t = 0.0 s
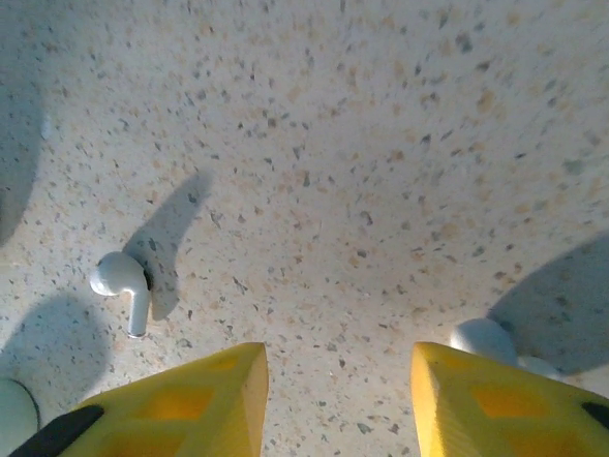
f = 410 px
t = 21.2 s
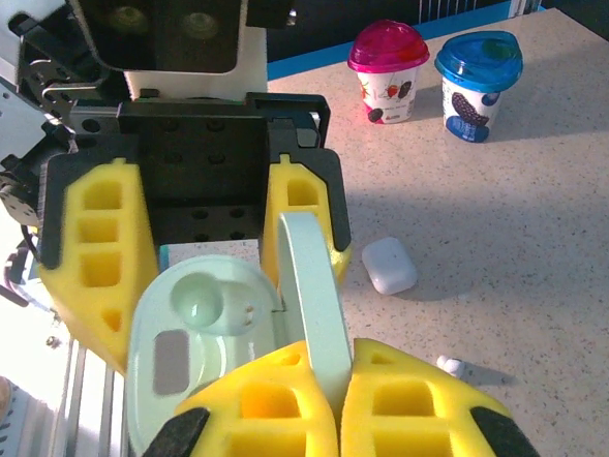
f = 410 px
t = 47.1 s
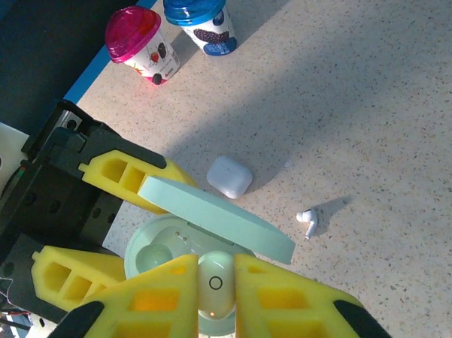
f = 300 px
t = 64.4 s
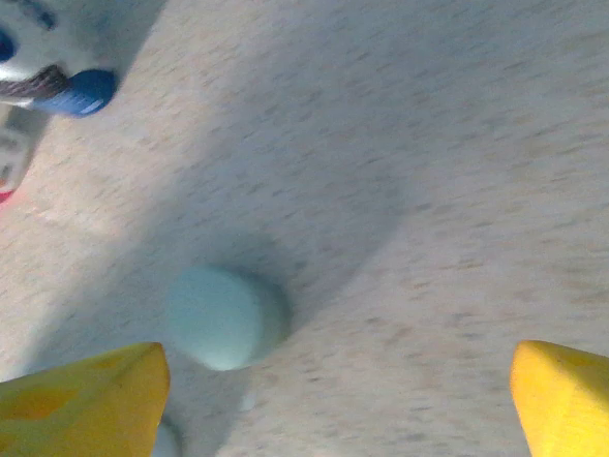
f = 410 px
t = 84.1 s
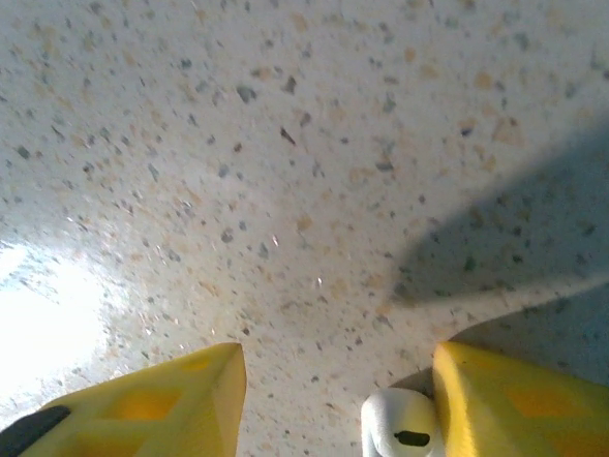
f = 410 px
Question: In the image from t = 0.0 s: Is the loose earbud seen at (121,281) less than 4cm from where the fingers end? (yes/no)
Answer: No.

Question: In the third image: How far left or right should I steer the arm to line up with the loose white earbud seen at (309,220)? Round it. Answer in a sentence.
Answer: My estimate is 11cm to the right.

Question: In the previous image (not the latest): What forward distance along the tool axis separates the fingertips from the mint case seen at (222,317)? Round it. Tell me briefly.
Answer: About 7cm, forward only.

